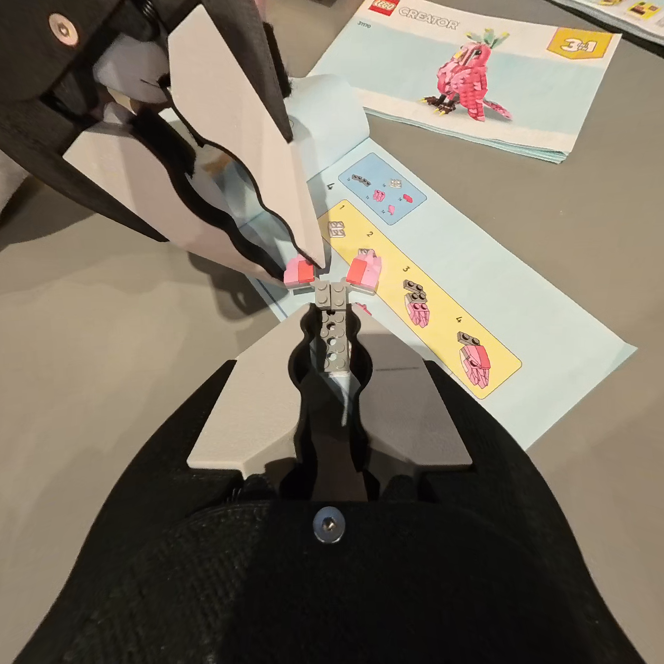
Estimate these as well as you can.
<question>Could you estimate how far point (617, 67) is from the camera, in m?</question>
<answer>That's 0.190m.</answer>
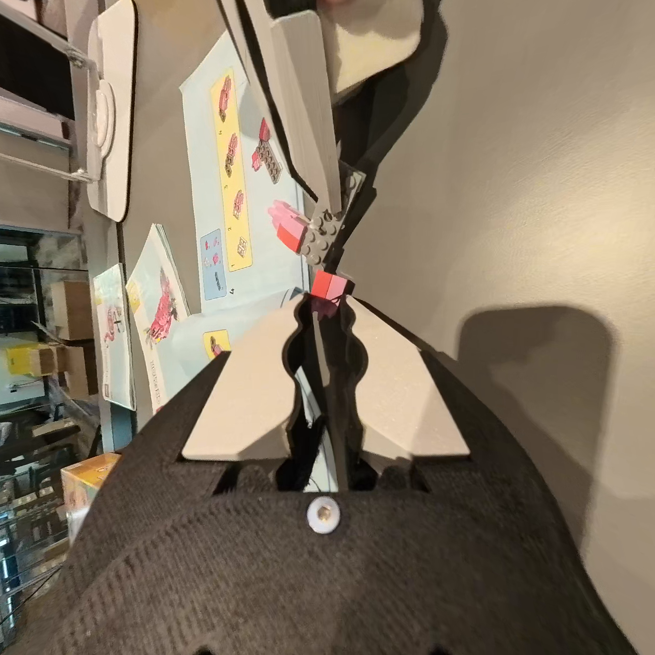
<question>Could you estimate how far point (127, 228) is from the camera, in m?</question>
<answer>That's 0.341m.</answer>
